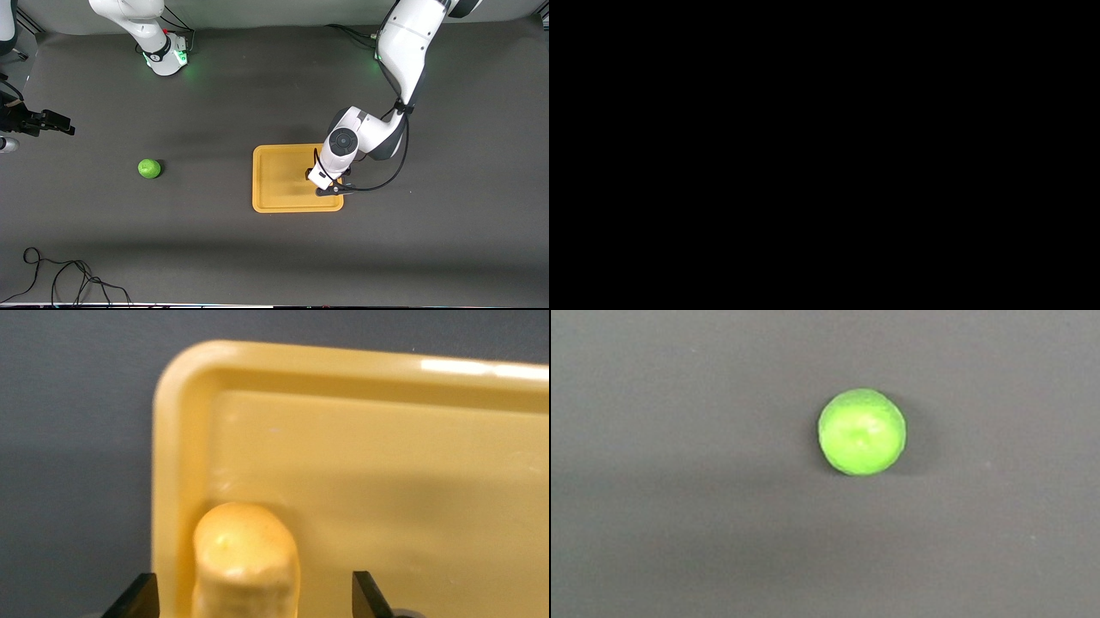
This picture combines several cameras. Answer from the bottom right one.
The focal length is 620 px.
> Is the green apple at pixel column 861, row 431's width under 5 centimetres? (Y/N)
N
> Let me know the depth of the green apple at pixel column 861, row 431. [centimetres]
50 centimetres or so.
